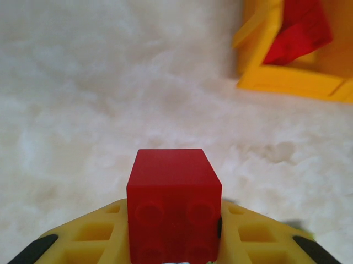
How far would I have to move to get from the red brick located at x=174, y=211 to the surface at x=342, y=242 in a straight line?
Roughly 30.6 cm
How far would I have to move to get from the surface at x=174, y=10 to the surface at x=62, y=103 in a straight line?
Roughly 15.4 cm
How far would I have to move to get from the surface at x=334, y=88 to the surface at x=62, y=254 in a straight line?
Roughly 26.9 cm
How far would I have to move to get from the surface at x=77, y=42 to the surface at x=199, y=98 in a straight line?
Roughly 13.8 cm
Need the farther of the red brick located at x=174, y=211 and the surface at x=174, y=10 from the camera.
The surface at x=174, y=10
